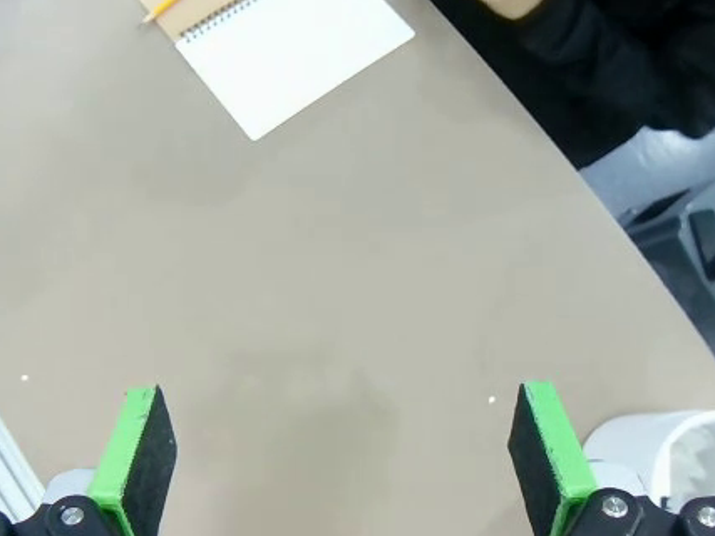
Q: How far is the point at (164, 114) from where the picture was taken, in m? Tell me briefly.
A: The z-distance from the camera to the point at (164, 114) is 0.563 m.
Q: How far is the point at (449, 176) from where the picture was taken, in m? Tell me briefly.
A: The z-distance from the camera to the point at (449, 176) is 0.578 m.
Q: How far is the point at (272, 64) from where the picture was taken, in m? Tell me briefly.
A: The z-distance from the camera to the point at (272, 64) is 0.585 m.
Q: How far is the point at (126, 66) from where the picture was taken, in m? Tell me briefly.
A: The z-distance from the camera to the point at (126, 66) is 0.571 m.
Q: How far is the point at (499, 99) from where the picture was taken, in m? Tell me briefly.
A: The z-distance from the camera to the point at (499, 99) is 0.604 m.
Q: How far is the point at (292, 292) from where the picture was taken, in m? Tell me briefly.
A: The z-distance from the camera to the point at (292, 292) is 0.537 m.
